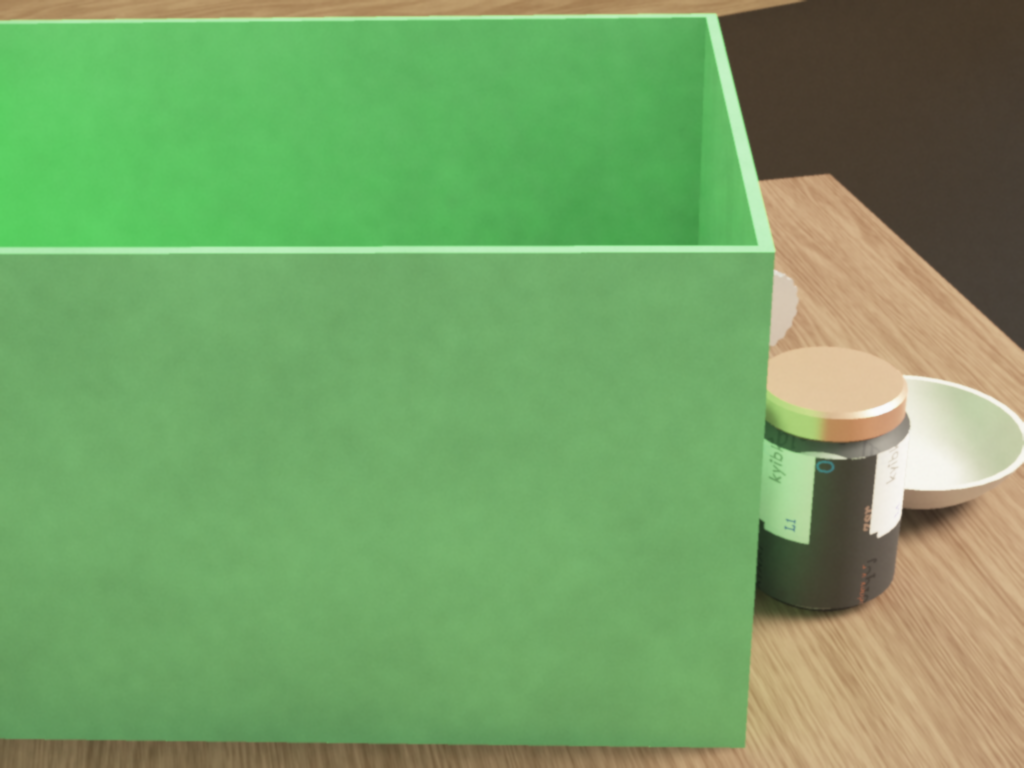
Q1. Camera distance of the spot at pixel [904, 365]? Use mm. No need to be exact. Reply in plain English.
A1. The spot at pixel [904, 365] sits about 948mm away.

Q2. Which has the larger depth value, the spot at pixel [587, 567] or the spot at pixel [812, 334]? Reply in plain English.
A2. It's the spot at pixel [812, 334].

Q3. Which is at less depth: the jar at [831, 478] or the spot at pixel [167, 279]? Reply in plain English.
A3. Closer: the spot at pixel [167, 279]

Q4. Roughly how far is the jar at [831, 478] from the spot at pixel [826, 357] in the actual scene? Use mm. No need to be exact. Reply in plain English.
A4. Roughly 64mm in a straight line.

Q5. How far does the spot at pixel [826, 357] lie from the point of view of this shot? Use mm. No need to be exact. Reply in plain English.
A5. Its depth is about 732mm.

Q6. distance from camera to the spot at pixel [834, 97]? Use mm. No need to be exact. Reply in plain English.
A6. 4074mm, roughly.

